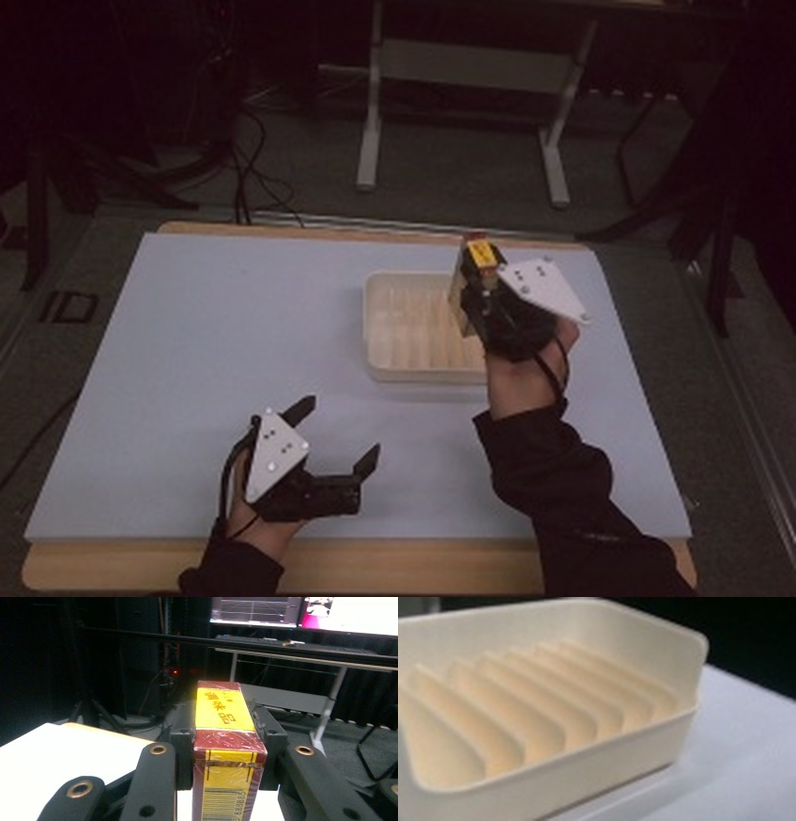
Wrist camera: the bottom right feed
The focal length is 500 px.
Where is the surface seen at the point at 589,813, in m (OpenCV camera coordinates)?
(-0.005, 0.067, 0.316)

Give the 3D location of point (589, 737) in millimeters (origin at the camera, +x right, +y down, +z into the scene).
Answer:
(-5, 18, 305)

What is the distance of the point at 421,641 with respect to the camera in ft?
1.11

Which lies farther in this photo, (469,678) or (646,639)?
(646,639)

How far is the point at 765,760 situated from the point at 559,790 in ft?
0.65

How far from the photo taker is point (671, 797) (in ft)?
1.14

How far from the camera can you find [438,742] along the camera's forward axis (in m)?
0.28

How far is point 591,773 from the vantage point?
1.009 ft

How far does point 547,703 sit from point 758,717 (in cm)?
24.6

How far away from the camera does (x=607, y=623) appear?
16.84 inches

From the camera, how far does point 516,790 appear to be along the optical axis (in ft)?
0.86

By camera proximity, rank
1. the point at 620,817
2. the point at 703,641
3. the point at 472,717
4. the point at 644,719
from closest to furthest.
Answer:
the point at 472,717, the point at 620,817, the point at 644,719, the point at 703,641

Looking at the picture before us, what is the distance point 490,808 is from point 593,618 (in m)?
0.23

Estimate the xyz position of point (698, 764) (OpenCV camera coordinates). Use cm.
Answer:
(7.8, 4.4, 39.0)

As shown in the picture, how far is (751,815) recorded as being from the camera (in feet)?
1.11

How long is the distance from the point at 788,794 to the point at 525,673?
20.8 centimetres

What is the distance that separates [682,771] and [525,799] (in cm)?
14.8

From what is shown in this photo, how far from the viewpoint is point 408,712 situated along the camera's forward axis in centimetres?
30.3

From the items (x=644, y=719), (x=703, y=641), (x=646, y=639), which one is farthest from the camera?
(x=646, y=639)

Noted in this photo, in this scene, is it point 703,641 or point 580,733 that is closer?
point 580,733

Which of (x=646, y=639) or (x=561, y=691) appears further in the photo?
(x=646, y=639)

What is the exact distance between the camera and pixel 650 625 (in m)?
0.40

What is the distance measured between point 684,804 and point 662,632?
13.3 cm
